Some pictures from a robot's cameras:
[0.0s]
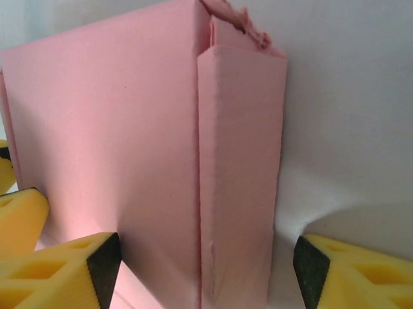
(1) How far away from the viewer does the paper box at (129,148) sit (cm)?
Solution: Around 8.0 cm.
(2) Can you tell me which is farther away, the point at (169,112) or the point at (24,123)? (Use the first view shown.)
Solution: The point at (24,123).
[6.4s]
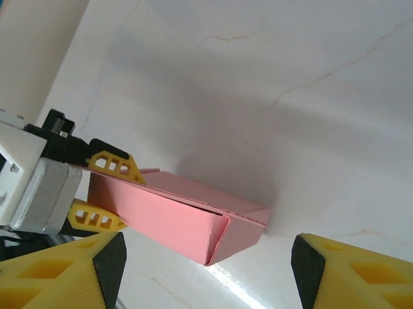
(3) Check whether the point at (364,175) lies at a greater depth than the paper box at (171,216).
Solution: Yes.
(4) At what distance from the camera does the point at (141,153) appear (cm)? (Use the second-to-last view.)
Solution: Around 7.7 cm.
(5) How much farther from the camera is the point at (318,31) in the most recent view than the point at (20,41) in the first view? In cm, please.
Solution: 7.7 cm.
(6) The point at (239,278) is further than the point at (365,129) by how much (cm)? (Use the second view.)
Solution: Around 3.7 cm.
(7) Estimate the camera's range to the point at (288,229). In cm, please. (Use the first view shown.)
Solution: Around 9.4 cm.
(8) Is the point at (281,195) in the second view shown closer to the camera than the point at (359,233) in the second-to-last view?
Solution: No.
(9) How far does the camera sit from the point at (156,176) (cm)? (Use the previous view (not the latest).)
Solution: Around 7.5 cm.
